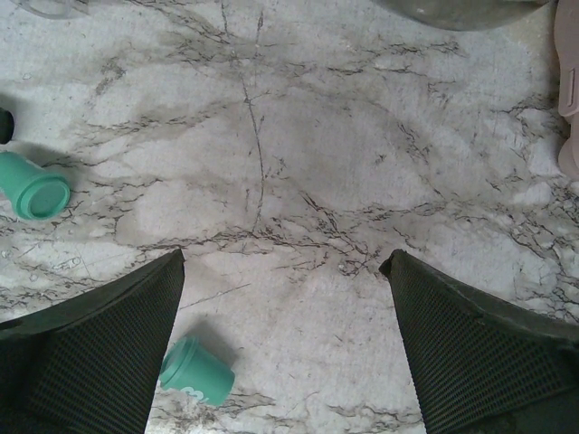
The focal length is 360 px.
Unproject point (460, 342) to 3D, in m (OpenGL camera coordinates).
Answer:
(0.042, -0.031, -0.088)

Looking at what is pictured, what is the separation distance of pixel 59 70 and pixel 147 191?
112mm

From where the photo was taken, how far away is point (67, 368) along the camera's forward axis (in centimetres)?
7.1

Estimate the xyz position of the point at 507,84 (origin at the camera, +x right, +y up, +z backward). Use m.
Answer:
(0.196, 0.122, -0.318)

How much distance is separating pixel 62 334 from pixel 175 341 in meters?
0.195

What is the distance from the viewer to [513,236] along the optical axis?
300mm

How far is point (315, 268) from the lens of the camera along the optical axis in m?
0.272

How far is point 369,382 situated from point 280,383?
0.068 metres

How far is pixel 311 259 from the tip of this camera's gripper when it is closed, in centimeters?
12.6

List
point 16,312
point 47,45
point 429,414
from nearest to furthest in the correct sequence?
1. point 429,414
2. point 16,312
3. point 47,45

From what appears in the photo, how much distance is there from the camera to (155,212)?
259mm

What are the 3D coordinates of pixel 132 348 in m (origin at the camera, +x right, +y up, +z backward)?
(-0.045, -0.037, -0.100)

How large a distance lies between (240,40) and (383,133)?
0.139 m

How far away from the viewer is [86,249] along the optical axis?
0.249m

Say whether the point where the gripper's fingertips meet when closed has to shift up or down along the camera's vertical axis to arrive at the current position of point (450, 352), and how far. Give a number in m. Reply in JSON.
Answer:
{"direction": "down", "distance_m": 0.017}

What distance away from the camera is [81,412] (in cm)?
7.7

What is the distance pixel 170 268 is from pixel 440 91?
0.279 m

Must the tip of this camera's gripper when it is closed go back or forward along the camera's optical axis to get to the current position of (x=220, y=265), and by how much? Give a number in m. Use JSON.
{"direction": "forward", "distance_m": 0.113}

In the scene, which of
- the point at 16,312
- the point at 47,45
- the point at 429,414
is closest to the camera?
the point at 429,414

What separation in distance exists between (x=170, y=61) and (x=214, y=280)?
17.4 centimetres

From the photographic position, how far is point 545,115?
1.049 feet

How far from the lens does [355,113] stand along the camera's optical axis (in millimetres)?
293

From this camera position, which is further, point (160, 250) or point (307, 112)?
point (307, 112)

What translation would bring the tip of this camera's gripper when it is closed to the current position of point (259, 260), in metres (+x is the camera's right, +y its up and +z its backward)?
(-0.019, -0.013, -0.117)

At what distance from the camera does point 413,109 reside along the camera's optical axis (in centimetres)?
30.1

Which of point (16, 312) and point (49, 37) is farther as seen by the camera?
point (49, 37)

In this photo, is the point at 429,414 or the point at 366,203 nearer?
the point at 429,414
